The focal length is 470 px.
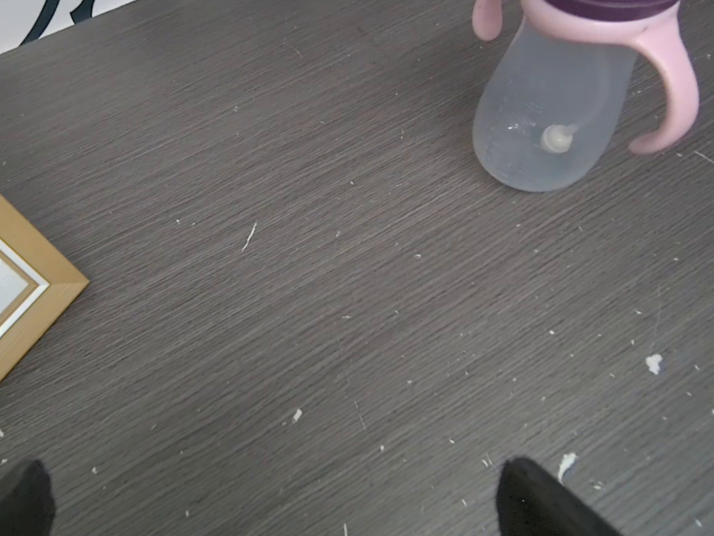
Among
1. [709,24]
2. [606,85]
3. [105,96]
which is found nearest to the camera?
[606,85]

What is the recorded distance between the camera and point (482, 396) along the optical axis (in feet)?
0.900

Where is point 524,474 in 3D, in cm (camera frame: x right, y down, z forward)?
(2.9, 3.4, 9.6)

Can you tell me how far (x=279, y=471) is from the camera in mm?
249

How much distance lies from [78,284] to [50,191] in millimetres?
105

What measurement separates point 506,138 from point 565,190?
0.061 m

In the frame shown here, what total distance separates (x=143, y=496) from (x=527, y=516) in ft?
0.701

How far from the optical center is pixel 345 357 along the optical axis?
280mm

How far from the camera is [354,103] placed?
0.381m

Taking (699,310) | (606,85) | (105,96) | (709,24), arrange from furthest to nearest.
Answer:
(709,24), (105,96), (699,310), (606,85)

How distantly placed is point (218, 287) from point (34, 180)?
0.193 meters

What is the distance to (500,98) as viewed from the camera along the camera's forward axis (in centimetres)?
30.2

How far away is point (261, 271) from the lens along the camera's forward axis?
0.304 metres

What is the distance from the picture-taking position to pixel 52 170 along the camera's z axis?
1.115 feet

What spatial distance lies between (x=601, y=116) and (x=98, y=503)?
0.339 metres

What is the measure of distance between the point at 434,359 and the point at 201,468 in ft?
0.458

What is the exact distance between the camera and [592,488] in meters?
0.257

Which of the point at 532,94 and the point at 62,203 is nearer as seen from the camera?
the point at 532,94

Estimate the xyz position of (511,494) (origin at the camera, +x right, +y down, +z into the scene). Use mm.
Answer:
(27, 39, 99)

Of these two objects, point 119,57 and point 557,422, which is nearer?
point 557,422

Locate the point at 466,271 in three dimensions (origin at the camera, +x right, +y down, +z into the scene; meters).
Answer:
(0.064, 0.001, 0.310)

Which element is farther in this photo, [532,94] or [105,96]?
[105,96]

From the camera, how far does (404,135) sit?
365mm
